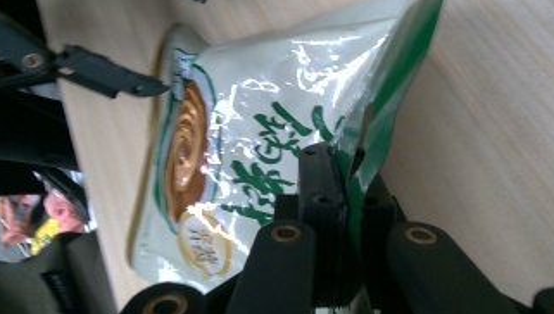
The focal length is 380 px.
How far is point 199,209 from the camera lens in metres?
0.15

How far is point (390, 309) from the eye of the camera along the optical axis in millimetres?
69

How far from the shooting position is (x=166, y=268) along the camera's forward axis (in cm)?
17.2

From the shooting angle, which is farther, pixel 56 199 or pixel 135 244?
pixel 56 199

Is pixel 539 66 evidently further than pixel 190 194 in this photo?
No

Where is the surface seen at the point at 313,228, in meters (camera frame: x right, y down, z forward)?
(0.008, 0.015, 0.078)

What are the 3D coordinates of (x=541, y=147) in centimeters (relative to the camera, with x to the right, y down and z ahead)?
(7.8, -0.3, 10.8)

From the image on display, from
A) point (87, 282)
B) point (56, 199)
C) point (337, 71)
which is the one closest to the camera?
point (337, 71)

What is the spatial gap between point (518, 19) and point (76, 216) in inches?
51.84

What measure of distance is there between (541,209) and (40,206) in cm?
151.4

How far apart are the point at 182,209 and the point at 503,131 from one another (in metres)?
0.12

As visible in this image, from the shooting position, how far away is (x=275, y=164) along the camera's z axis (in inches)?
5.64

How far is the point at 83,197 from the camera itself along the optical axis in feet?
4.03

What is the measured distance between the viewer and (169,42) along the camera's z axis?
0.18 m

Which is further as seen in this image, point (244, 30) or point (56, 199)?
point (56, 199)

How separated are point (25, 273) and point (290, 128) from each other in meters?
0.31

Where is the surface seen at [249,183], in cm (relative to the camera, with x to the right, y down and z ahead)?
(-1.0, 1.0, 14.6)

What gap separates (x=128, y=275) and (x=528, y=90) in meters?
0.19

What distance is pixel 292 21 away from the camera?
15.9 centimetres

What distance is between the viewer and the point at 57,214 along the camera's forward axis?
1256 mm

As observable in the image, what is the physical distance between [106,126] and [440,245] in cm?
20.1

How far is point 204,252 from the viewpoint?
156 millimetres

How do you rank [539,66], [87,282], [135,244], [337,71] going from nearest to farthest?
1. [539,66]
2. [337,71]
3. [135,244]
4. [87,282]
